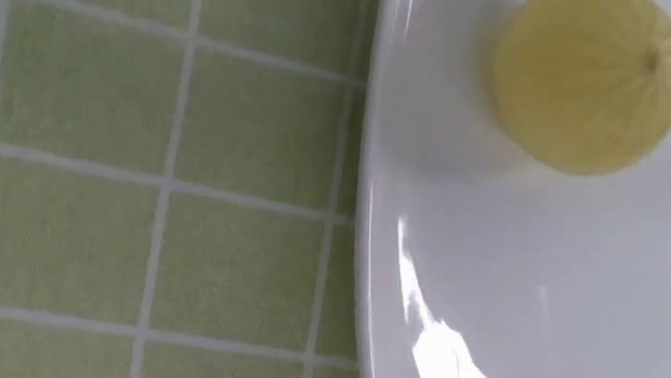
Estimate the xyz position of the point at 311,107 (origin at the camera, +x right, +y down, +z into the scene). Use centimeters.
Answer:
(-0.7, -2.2, 26.9)

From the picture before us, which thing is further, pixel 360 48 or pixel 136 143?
pixel 360 48

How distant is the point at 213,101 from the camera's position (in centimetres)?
25.6

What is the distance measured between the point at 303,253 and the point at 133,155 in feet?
0.17

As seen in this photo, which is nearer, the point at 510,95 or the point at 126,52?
the point at 126,52

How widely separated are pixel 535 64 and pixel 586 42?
0.044 ft

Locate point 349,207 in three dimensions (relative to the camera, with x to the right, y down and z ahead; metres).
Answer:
(0.004, 0.005, 0.270)

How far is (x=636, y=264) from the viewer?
0.31 m

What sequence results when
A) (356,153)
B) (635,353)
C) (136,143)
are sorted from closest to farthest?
(136,143) → (356,153) → (635,353)

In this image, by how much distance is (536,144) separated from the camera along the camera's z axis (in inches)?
10.80

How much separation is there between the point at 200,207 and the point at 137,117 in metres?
0.03

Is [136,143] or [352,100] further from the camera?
[352,100]

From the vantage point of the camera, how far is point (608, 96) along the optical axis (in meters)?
0.26

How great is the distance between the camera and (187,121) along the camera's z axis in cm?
25.2

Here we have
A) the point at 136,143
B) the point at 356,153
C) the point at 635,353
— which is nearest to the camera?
the point at 136,143

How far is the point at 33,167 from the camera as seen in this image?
9.14 inches

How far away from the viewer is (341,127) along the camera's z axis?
27.2cm

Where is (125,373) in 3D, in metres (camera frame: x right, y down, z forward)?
(-0.052, 0.046, 0.237)

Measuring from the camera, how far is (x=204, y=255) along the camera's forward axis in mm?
250

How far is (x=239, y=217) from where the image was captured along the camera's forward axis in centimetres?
25.5

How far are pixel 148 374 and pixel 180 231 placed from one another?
3.7cm

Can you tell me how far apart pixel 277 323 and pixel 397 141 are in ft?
0.19
